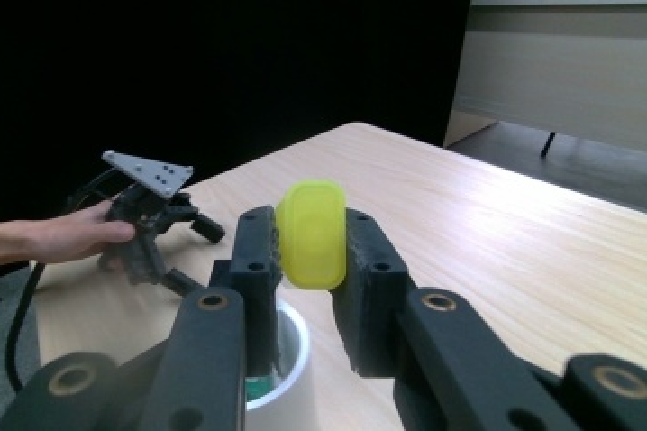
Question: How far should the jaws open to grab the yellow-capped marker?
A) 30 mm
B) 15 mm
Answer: B

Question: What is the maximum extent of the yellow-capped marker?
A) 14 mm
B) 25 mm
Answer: B

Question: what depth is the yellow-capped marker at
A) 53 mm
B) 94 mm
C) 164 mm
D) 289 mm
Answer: B

